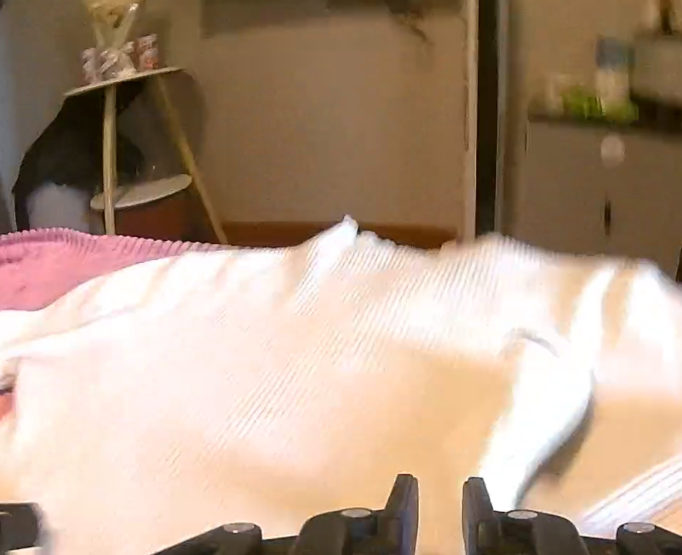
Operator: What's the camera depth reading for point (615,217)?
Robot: Approx. 1.15 meters.
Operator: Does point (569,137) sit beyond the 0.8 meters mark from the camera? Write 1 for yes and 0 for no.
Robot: 1
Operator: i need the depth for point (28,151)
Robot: Approx. 1.86 meters.
